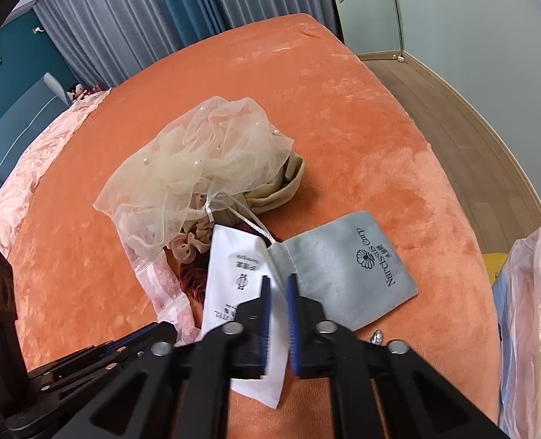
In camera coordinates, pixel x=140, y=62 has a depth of 139.4 centimetres.
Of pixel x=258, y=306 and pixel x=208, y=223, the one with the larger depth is pixel x=208, y=223.
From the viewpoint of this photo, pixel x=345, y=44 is 133.5 centimetres away.
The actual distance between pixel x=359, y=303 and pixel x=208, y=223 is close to 11.0 centimetres.
